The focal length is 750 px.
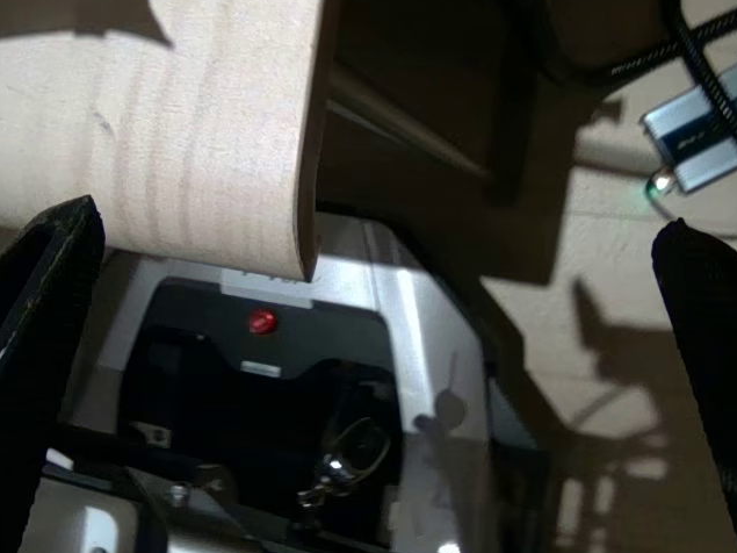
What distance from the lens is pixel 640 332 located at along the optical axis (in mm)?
934

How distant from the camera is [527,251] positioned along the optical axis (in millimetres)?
967

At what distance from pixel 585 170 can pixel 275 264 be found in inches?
30.01

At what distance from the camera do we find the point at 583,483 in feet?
3.17

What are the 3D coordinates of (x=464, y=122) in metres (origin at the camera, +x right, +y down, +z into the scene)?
(0.124, -0.200, 0.976)

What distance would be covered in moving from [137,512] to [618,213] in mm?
730

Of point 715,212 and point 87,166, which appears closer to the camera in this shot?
point 87,166

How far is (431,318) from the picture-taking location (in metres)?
0.75

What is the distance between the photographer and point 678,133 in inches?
35.15

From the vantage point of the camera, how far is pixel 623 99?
0.92 m

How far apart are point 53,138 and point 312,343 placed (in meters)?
0.56

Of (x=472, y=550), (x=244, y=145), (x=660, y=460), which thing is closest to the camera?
(x=244, y=145)

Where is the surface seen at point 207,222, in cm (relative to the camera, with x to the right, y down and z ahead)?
(-5.4, -1.8, 24.6)

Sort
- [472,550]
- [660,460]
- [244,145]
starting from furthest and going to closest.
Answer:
[660,460] → [472,550] → [244,145]

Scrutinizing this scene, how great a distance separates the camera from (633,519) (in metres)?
0.95

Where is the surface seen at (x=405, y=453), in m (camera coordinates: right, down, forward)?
(0.037, 0.179, 0.767)

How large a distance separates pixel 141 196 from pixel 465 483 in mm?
577

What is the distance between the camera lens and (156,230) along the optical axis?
0.25 m

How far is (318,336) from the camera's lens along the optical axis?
79.0cm

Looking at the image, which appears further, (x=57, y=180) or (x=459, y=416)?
(x=459, y=416)

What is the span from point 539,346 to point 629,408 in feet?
0.42

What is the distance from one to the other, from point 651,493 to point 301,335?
19.00 inches

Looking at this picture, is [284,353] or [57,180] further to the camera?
[284,353]
